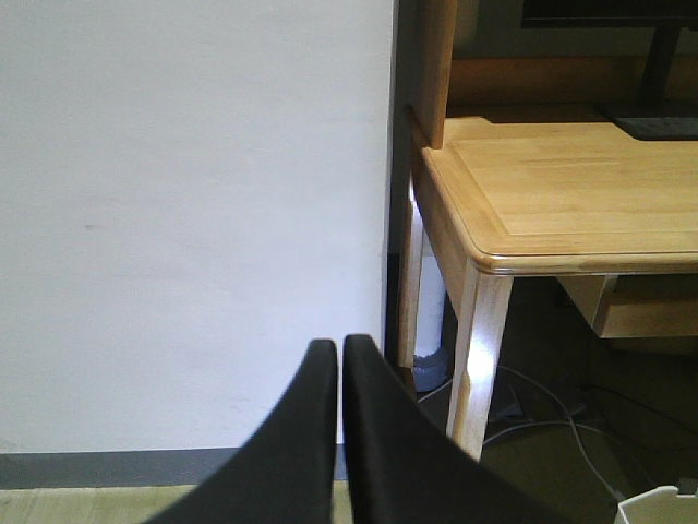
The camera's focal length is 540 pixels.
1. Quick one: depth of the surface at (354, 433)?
0.093m
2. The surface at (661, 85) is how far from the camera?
0.904m
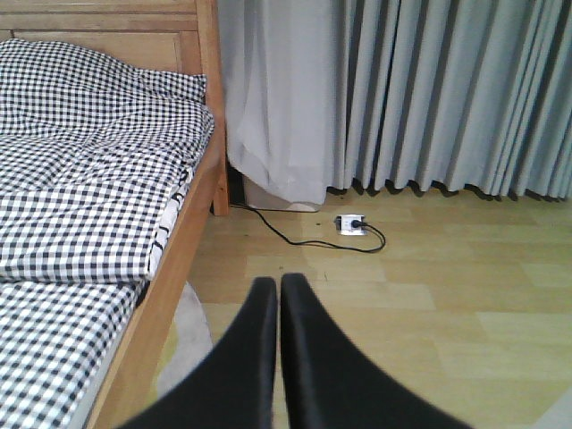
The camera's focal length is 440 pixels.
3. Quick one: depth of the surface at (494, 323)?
1.359m
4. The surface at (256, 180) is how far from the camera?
1.743m
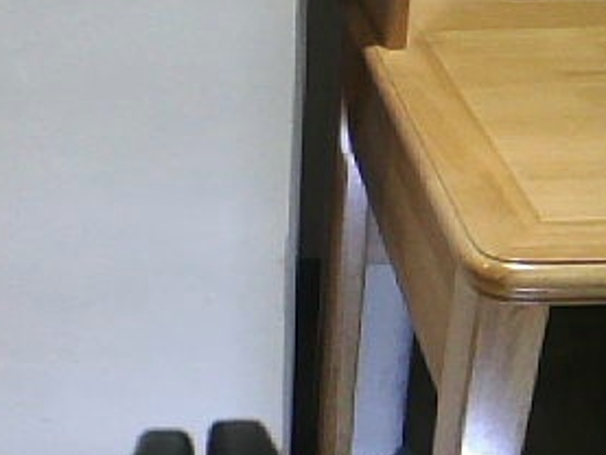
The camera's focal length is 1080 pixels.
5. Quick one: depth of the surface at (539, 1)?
0.892m
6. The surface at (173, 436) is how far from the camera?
0.111m
